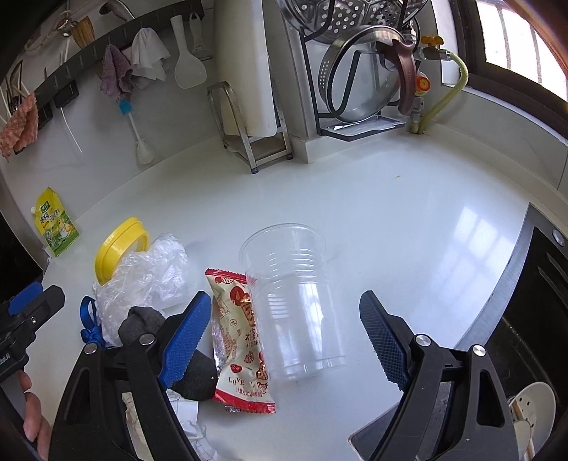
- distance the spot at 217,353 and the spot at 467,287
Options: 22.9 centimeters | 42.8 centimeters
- 22.9 centimeters
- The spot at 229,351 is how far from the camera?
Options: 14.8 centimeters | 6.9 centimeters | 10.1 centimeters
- 14.8 centimeters
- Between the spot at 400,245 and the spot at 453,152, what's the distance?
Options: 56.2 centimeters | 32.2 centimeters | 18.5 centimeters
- 32.2 centimeters
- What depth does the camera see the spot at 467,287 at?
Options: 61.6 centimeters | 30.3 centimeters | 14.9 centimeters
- 14.9 centimeters
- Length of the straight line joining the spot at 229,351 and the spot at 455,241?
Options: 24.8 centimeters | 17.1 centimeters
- 24.8 centimeters
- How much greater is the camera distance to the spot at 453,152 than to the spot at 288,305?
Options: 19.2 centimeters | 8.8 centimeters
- 19.2 centimeters
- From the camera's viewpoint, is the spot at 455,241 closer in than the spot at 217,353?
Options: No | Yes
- No
